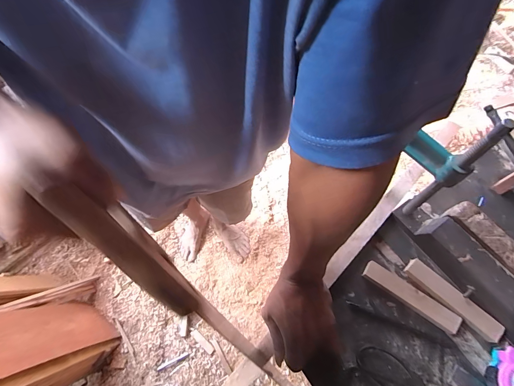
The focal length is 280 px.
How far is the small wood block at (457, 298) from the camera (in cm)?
39.4
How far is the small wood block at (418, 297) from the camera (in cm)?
40.0
